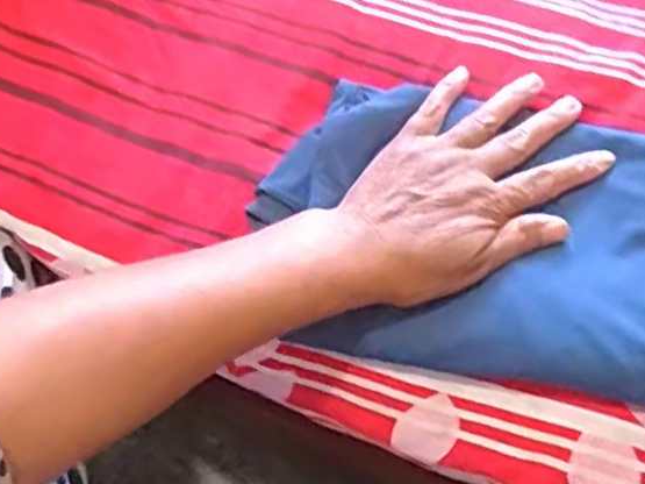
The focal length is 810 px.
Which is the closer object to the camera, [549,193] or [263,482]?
[549,193]

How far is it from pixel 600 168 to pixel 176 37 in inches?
11.08

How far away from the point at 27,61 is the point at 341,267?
0.267 metres

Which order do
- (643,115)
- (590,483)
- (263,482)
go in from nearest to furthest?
(590,483) < (643,115) < (263,482)

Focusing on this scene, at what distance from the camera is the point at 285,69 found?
0.518 metres

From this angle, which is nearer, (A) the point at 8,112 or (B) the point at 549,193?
(B) the point at 549,193

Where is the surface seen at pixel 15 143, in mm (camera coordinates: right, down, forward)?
(-192, -61, 513)

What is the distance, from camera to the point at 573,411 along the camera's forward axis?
1.430ft

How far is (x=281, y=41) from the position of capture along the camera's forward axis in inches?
20.54

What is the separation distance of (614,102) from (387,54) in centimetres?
14.7

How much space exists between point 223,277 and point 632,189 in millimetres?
243

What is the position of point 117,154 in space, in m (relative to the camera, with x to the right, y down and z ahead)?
(-0.127, -0.054, 0.506)

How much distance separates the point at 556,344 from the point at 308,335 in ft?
0.446

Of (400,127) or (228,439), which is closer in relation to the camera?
(400,127)

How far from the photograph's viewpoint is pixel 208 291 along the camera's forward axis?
1.221ft

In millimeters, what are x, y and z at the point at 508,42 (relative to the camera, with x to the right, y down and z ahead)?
(120, -129, 518)

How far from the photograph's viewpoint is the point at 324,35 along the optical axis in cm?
52.1

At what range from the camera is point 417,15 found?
52.2 cm

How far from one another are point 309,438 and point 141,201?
475mm

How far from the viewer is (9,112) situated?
515 mm

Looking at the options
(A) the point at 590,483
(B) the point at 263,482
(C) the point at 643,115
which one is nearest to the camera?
(A) the point at 590,483

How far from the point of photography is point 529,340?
1.436 ft

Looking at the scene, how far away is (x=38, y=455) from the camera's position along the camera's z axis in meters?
0.344
